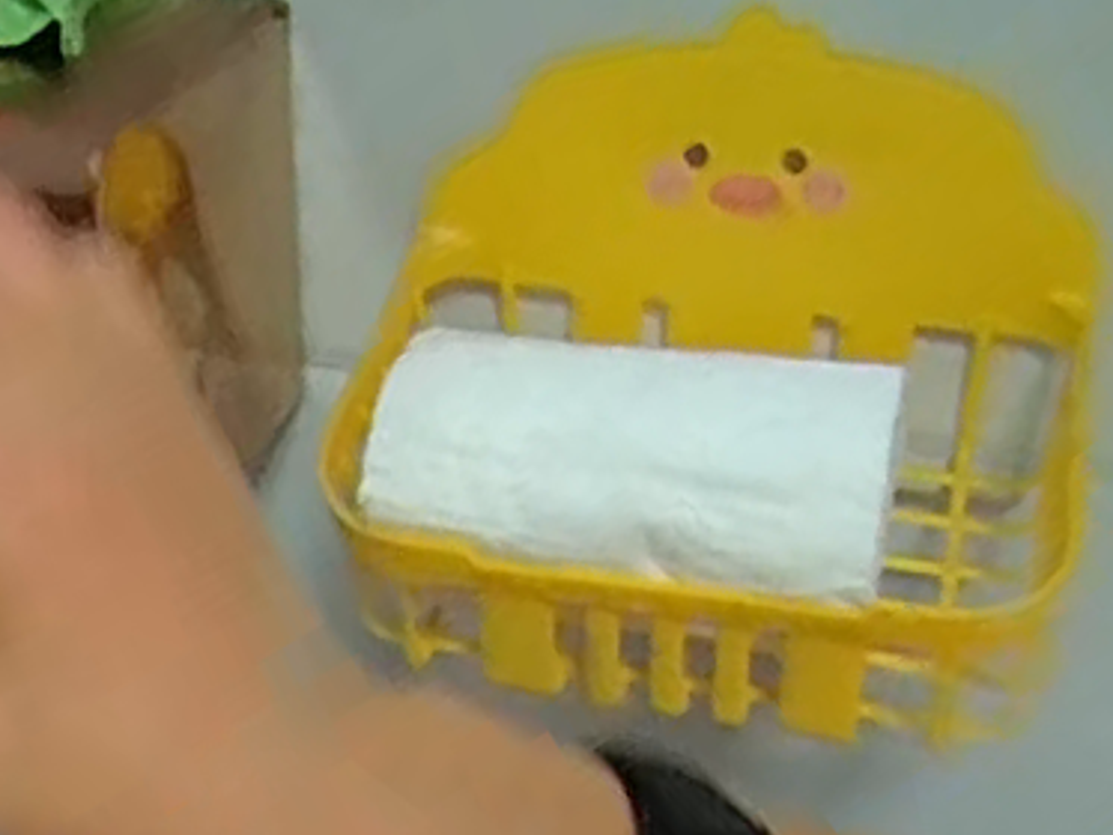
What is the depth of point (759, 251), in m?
0.382
